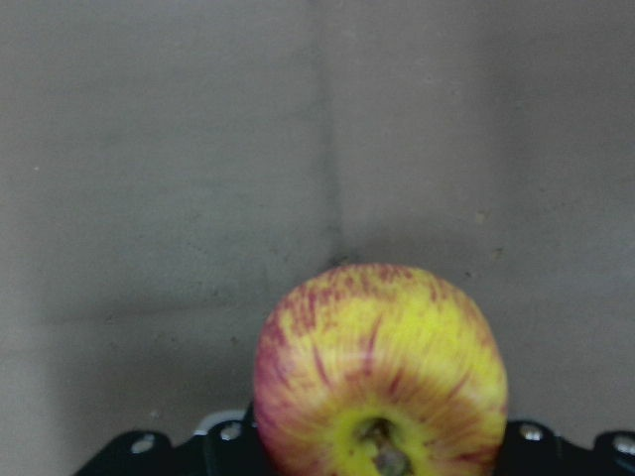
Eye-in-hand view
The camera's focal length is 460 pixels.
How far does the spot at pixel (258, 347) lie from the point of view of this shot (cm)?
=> Its depth is about 11.9 centimetres.
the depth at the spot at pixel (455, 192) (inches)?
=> Close to 6.2 inches.
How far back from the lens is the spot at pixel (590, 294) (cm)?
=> I'd estimate 16.1 centimetres.
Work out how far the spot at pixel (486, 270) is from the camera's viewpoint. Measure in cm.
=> 16.1 centimetres.
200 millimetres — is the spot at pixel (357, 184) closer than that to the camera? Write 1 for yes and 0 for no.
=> 1
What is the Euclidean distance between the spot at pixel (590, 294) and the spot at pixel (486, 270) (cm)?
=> I'd say 3.8 centimetres.
